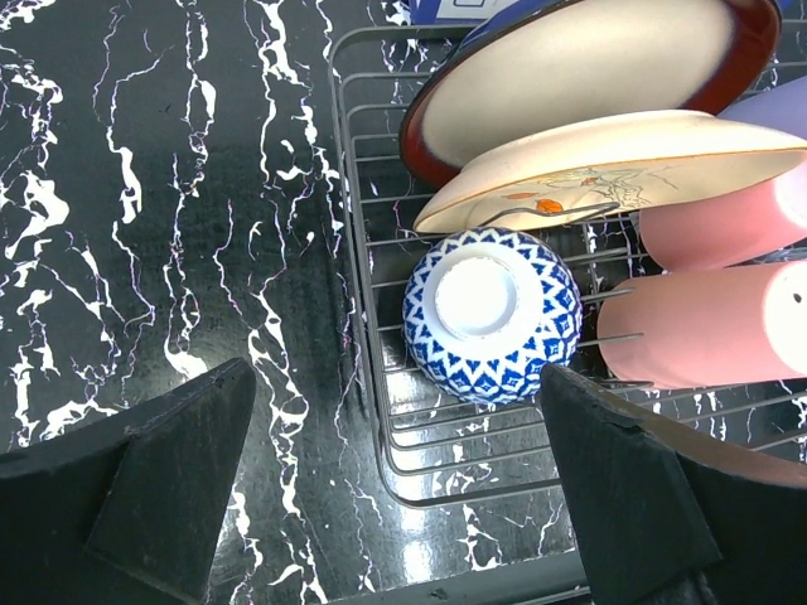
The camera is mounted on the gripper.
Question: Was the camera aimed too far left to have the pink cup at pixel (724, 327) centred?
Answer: yes

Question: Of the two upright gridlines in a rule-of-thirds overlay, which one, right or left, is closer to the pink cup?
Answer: right

